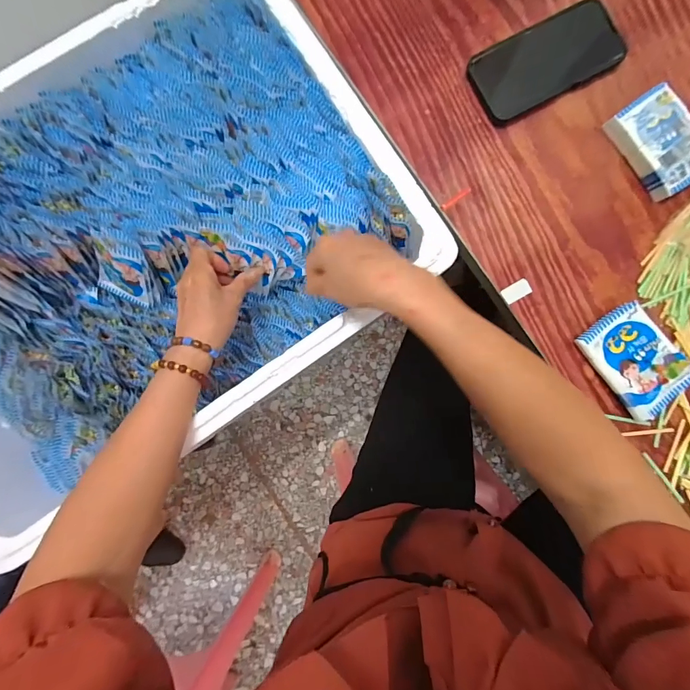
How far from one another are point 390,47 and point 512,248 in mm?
261

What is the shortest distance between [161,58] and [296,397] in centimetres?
75.5

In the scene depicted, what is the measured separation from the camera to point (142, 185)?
0.430 m

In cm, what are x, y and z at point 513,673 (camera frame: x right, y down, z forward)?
(8.6, 16.5, 18.8)

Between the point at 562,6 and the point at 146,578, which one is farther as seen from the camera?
the point at 146,578

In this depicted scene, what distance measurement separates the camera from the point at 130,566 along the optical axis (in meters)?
0.318

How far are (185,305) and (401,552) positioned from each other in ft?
1.132

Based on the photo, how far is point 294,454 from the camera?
39.86 inches

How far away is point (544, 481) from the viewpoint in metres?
0.277

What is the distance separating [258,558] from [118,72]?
1021 mm

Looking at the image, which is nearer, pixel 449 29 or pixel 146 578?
pixel 449 29

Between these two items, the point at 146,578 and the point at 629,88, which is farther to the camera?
the point at 146,578

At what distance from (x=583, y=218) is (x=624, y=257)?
0.062 m

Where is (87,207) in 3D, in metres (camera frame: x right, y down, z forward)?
(-0.281, -0.151, 0.430)

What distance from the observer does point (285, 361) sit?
393 millimetres

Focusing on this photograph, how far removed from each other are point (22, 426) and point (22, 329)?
0.120m

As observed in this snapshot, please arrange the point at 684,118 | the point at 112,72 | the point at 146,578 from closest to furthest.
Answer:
the point at 684,118
the point at 112,72
the point at 146,578

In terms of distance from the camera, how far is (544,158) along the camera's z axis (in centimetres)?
40.5

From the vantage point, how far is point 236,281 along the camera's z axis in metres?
0.440

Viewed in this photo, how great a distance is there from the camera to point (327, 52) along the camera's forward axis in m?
0.397

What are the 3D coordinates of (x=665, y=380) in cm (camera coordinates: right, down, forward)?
(33.2, 3.7, 37.5)

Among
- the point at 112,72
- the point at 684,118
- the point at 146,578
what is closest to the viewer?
the point at 684,118

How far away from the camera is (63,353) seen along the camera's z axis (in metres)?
0.520
